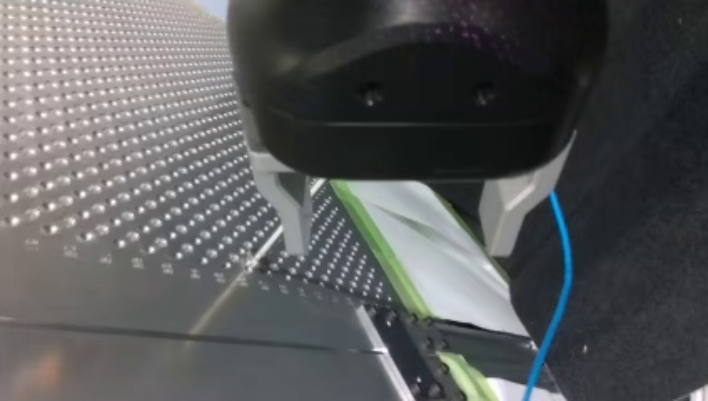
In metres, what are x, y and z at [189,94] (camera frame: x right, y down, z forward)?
(-0.192, -0.137, 0.573)

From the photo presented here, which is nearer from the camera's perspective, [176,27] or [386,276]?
[386,276]

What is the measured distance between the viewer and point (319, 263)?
0.481 meters

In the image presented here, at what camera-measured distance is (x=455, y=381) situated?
1.594ft

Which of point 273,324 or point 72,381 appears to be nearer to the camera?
point 72,381

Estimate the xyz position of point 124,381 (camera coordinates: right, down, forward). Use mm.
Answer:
(-116, 82, 252)

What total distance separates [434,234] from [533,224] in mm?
262

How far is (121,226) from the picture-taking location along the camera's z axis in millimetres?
336

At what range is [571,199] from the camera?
0.887 metres

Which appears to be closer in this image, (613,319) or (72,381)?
(72,381)

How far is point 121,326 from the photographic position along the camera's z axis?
27.6cm

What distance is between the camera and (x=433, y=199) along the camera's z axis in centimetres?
104.7

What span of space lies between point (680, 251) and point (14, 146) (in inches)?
29.80

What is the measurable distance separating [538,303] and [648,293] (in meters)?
0.162

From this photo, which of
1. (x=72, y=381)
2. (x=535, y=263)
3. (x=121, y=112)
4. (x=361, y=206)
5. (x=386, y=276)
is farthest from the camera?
(x=535, y=263)

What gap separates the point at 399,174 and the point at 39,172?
0.309 metres

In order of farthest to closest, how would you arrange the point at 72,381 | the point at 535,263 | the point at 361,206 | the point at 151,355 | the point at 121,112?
the point at 535,263, the point at 361,206, the point at 121,112, the point at 151,355, the point at 72,381

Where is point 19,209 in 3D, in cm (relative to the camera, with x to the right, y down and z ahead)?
(-19.3, -0.4, 28.9)

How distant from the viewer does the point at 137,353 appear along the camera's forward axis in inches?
10.62

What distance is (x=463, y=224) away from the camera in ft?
3.406

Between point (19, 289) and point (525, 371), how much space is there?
584 millimetres

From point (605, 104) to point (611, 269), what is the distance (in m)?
0.322

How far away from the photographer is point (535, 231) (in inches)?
38.35
